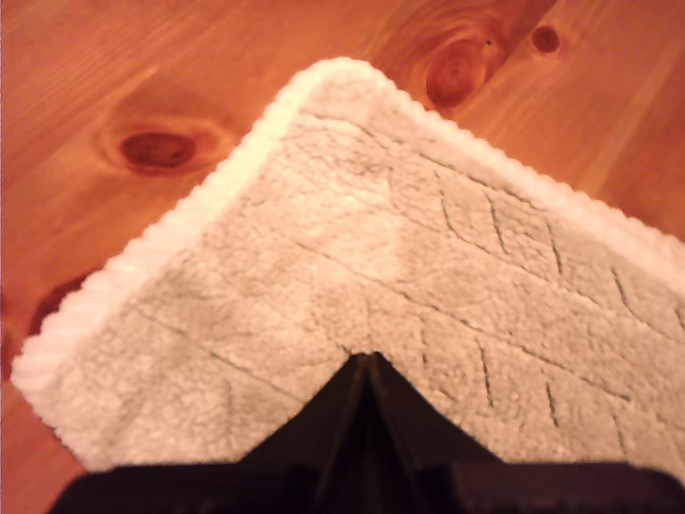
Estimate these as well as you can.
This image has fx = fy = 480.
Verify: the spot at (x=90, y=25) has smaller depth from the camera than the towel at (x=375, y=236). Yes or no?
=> no
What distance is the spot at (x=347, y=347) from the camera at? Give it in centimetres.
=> about 14.0 centimetres
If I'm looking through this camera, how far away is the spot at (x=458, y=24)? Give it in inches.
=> about 7.6 inches
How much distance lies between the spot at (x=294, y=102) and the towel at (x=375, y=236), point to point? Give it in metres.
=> about 0.058 metres
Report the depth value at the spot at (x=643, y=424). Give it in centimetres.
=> about 13.8 centimetres
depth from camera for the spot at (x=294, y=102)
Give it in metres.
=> about 0.169 metres
